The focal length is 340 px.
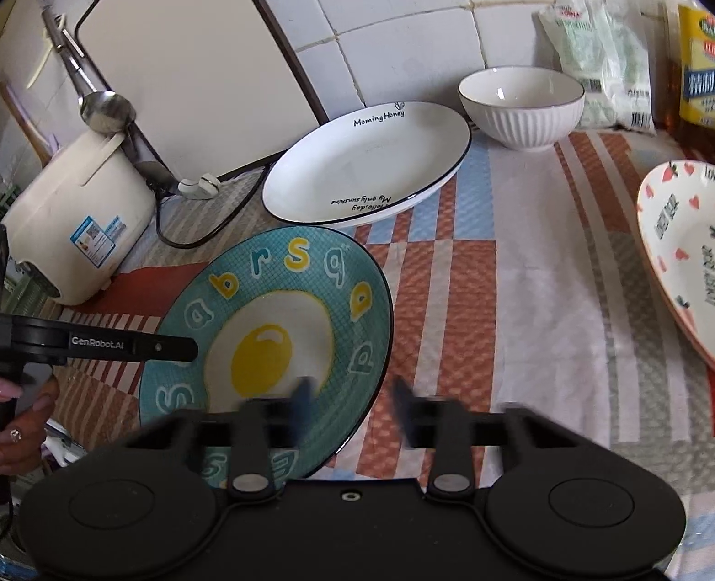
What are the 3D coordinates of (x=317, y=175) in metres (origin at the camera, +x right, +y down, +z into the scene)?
(-0.041, -0.118, 0.332)

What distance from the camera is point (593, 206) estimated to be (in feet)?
0.655

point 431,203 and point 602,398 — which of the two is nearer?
point 602,398

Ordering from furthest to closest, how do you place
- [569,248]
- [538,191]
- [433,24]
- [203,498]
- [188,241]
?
[188,241], [433,24], [538,191], [569,248], [203,498]

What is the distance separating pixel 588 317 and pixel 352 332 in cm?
13.3

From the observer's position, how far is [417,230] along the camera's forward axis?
0.241 metres

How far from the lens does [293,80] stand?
32.1cm

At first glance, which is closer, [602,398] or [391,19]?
[602,398]

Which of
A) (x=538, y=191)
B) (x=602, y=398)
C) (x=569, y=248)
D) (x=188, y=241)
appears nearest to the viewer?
(x=602, y=398)

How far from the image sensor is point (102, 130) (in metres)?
0.347

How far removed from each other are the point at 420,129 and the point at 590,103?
7.09 inches

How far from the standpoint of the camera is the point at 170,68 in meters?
0.307

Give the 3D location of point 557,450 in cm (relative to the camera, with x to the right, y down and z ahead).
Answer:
(4.5, 3.5, 6.0)

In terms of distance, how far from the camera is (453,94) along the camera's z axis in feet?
1.058

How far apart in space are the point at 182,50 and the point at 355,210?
0.982ft

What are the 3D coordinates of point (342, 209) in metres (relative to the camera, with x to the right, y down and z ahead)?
(-0.013, -0.069, 0.286)

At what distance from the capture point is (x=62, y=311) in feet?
1.399

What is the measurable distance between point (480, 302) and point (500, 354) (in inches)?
1.36

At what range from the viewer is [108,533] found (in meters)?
0.032

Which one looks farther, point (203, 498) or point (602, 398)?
point (602, 398)

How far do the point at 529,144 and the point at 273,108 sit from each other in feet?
0.921

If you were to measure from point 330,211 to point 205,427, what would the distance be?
0.238 m

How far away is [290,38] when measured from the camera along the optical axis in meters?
0.299
